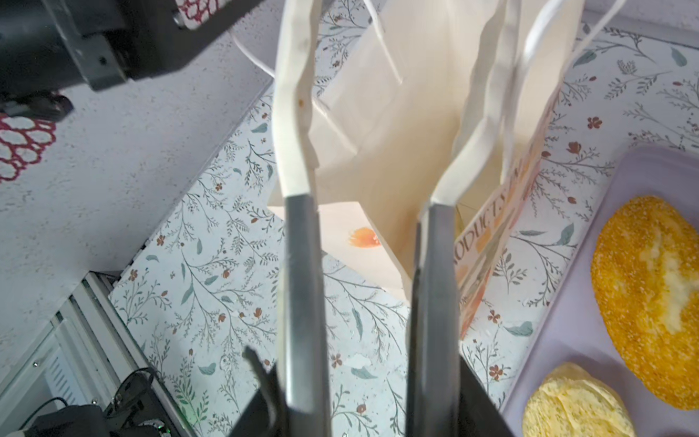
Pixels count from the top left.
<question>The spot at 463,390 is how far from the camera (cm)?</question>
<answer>8.1 centimeters</answer>
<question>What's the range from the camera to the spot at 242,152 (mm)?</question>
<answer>609 millimeters</answer>
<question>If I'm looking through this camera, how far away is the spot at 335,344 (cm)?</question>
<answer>44.6 centimeters</answer>
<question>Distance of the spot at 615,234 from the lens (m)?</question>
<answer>0.329 meters</answer>
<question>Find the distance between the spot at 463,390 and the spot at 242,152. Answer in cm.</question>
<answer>58.5 centimeters</answer>
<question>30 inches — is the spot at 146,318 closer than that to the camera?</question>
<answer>Yes</answer>
